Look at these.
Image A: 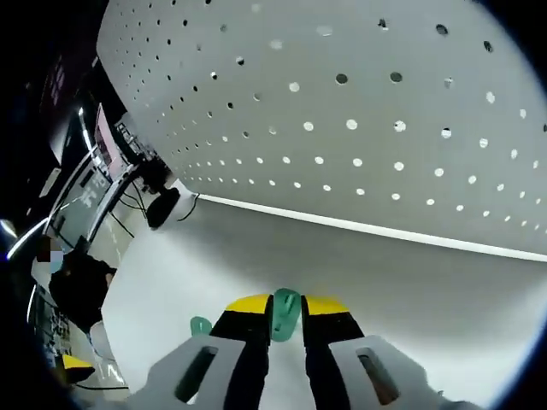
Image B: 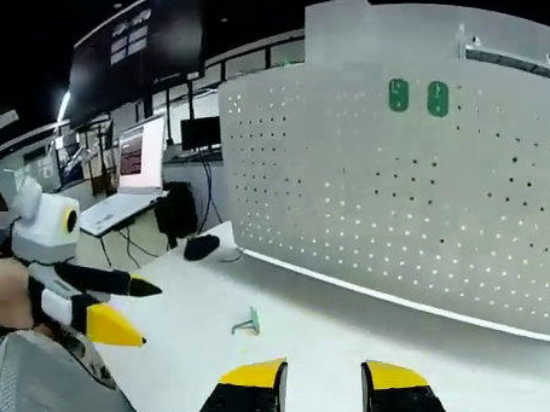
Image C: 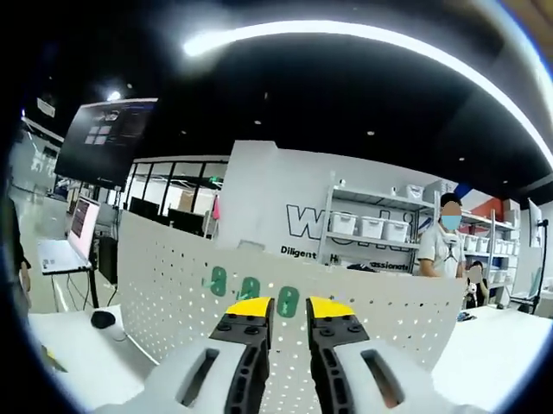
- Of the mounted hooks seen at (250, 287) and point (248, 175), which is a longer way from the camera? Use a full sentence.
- Of the mounted hooks seen at (250, 287) and point (248, 175), the camera is farther from point (248, 175).
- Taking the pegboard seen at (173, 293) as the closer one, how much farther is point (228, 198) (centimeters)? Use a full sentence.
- Relative to the pegboard seen at (173, 293), point (228, 198) is further back by 259.7 centimeters.
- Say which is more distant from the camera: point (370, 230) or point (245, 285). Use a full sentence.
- Looking at point (370, 230) and point (245, 285), the one further back is point (370, 230).
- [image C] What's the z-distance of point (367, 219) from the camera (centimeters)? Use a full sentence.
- The picture puts point (367, 219) at a depth of 202.6 centimeters.
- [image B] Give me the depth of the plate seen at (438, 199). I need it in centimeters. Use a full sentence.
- Along the camera's viewing axis, the plate seen at (438, 199) is 27.7 centimeters out.
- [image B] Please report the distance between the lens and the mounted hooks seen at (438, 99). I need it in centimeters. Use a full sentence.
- The distance between the camera and the mounted hooks seen at (438, 99) comes out to 24.2 centimeters.
